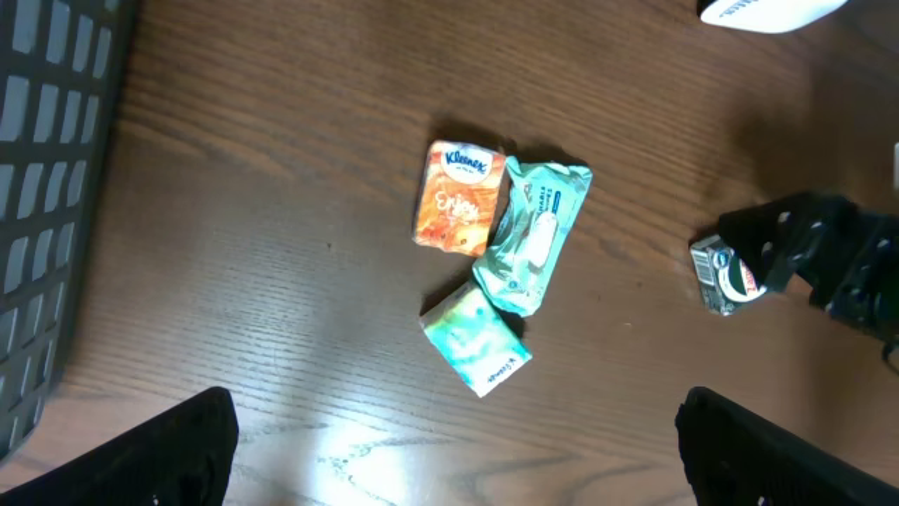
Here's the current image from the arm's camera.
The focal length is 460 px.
Q: By how much, and which way, is the orange packet at column 464, row 167 off to the side of the gripper?
A: right: 0.007 meters
Q: camera to the teal packet at column 551, row 184 distance pls
A: 0.323 meters
Q: can u tell if the teal packet at column 551, row 184 is left or right of gripper
A: right
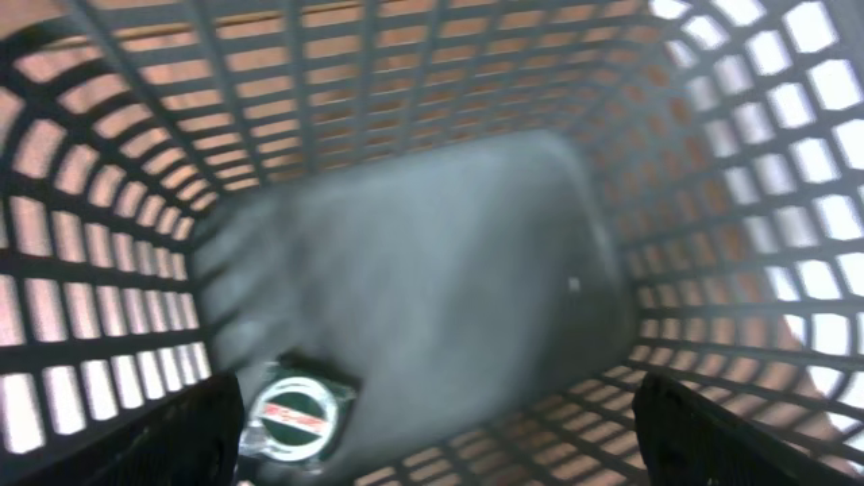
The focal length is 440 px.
Q: By how much, and which way, is the green packet at column 301, row 405 off to the side of the gripper?
A: left: 0.092 meters
Q: camera to the green packet at column 301, row 405 distance pls
A: 0.304 meters
